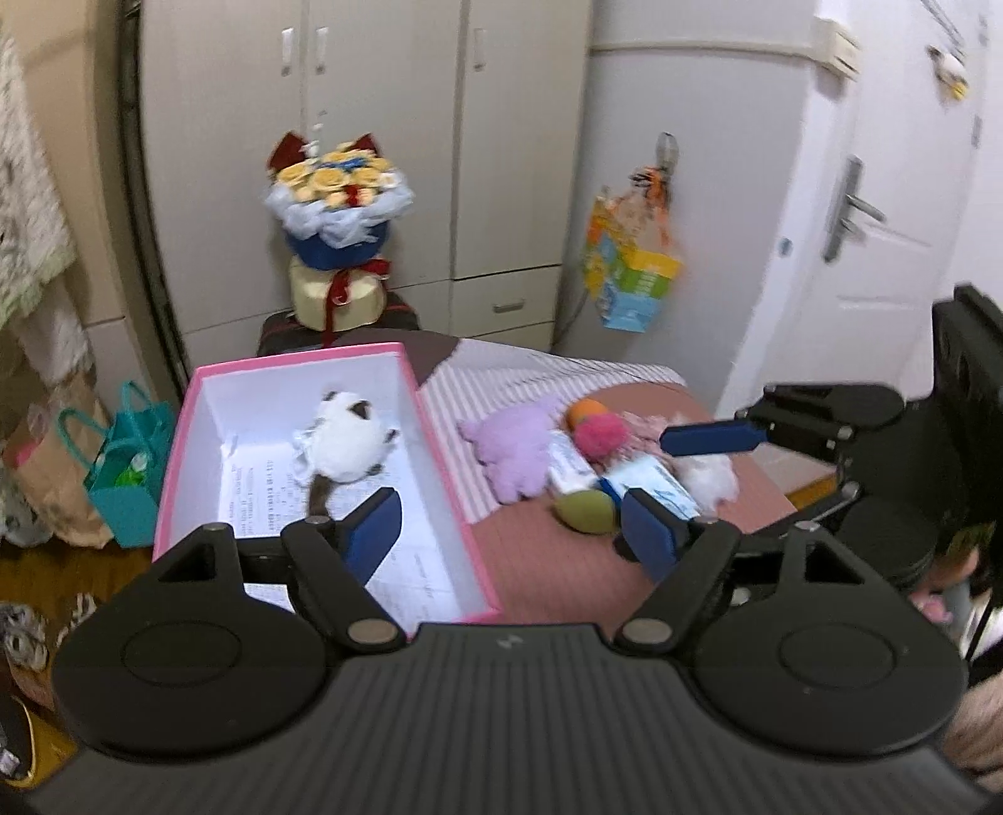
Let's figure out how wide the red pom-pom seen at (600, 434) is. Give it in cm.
5.4 cm
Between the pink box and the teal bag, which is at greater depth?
the teal bag
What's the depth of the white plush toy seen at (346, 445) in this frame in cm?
38.6 cm
